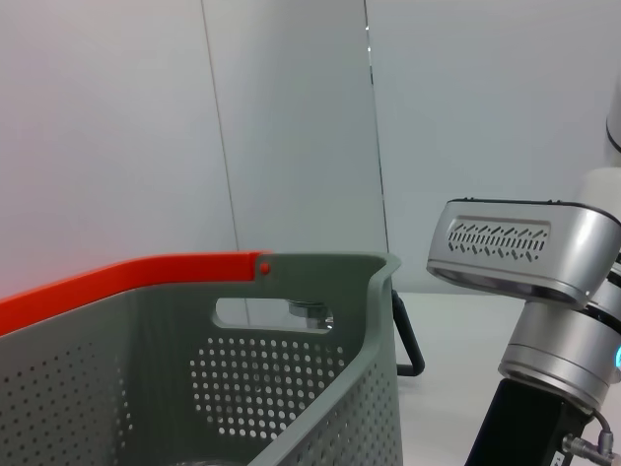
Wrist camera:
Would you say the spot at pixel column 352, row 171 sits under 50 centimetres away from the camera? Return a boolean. false
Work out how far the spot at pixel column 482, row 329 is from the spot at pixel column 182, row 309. Straight line: 43 centimetres.
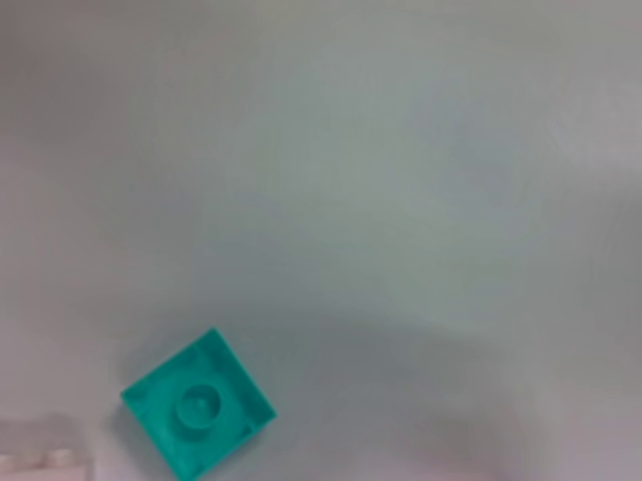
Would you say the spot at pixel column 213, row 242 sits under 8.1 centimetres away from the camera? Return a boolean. false
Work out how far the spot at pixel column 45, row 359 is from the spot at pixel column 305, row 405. Straight line: 8 centimetres.
